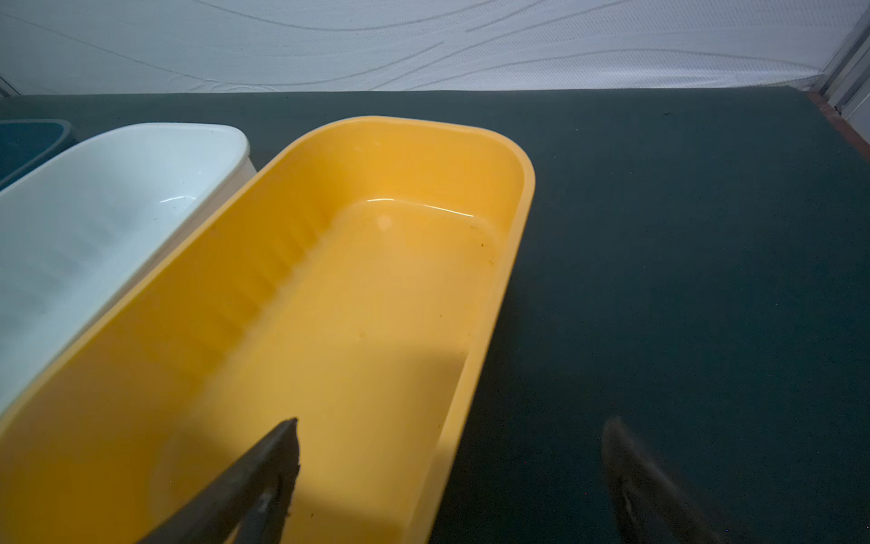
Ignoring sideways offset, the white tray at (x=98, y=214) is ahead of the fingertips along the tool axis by 17.9 cm.
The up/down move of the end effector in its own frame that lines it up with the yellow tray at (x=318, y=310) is 3.0 cm down.
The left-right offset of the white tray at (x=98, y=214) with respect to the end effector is 28.4 cm left.
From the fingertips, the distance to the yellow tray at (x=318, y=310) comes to 13.8 cm.
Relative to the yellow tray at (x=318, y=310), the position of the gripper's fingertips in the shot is lower.
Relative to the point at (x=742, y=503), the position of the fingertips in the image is higher.
